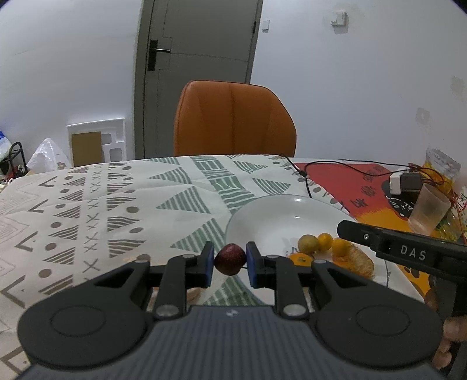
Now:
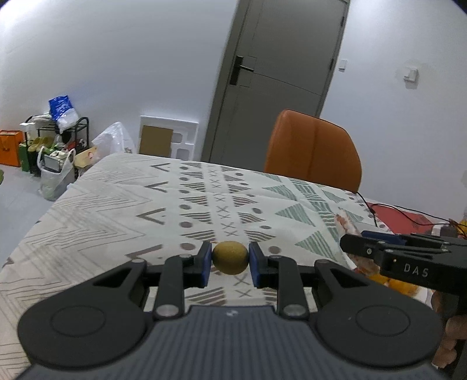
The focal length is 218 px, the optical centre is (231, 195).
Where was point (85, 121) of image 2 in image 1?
[17, 147]
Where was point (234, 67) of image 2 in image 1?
[150, 52]
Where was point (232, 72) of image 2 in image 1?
[149, 58]
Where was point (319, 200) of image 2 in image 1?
[224, 176]
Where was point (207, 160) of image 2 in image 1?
[142, 153]
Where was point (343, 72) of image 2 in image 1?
[267, 32]
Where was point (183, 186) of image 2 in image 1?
[61, 200]
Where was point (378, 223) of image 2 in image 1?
[312, 186]
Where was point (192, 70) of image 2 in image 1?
[108, 66]
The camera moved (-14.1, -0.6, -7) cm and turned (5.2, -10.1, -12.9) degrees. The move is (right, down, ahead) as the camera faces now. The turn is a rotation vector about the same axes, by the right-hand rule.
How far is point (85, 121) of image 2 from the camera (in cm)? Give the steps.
Same point in image 1: (17, 147)
Lens distortion: too large to triangulate
Depth ≈ 140.8 cm
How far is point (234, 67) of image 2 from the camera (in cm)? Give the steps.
Same point in image 1: (150, 52)
Lens distortion: too large to triangulate
Depth ≈ 141.8 cm
